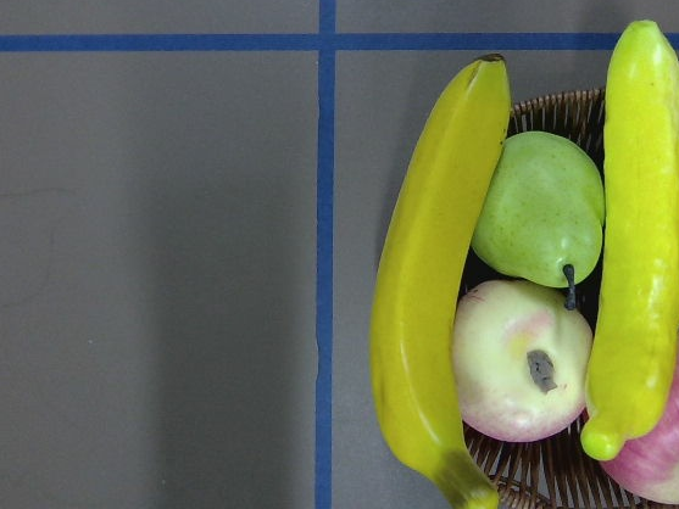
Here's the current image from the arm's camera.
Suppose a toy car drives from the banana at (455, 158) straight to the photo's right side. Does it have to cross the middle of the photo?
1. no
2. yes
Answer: 1.
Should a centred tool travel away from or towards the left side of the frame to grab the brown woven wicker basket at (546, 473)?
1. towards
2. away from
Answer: 2.
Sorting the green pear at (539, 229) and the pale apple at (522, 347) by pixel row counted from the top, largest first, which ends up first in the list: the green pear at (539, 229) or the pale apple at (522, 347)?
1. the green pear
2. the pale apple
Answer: 2.
